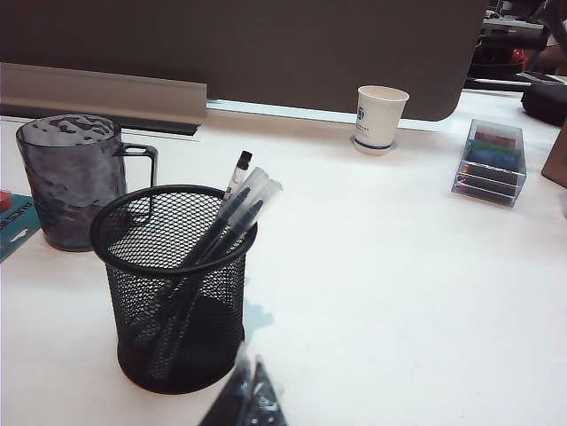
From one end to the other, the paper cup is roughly 103 millimeters.
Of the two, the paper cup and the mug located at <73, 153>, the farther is the paper cup.
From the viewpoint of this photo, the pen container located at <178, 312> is 216 millimeters away.
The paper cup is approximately 58 millimeters in width.
